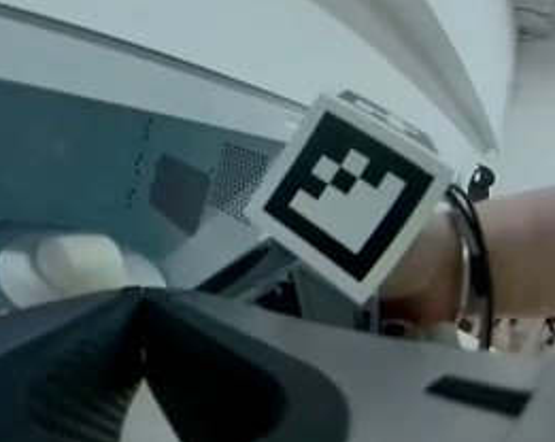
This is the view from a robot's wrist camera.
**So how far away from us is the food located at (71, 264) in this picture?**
Close to 22 centimetres.

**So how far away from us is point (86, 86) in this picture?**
Close to 12 centimetres.

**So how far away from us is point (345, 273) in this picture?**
Close to 14 centimetres.

